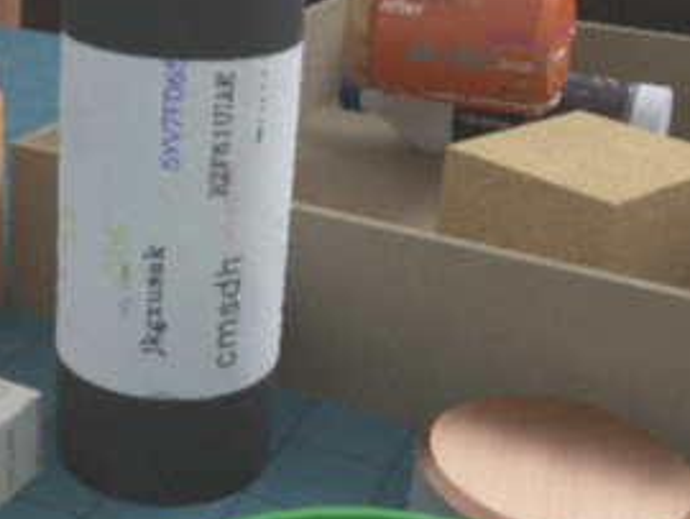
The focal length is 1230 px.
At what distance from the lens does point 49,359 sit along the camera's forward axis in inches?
19.08

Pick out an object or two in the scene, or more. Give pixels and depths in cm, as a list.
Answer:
- box (594, 198): 49.7 cm
- jar (461, 34): 64.7 cm
- bottle (180, 70): 34.7 cm

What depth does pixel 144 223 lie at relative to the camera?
36.6cm

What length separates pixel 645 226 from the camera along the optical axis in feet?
1.69

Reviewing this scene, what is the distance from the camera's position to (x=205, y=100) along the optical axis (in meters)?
0.35

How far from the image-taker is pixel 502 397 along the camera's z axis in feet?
1.40

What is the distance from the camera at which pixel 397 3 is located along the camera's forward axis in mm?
658
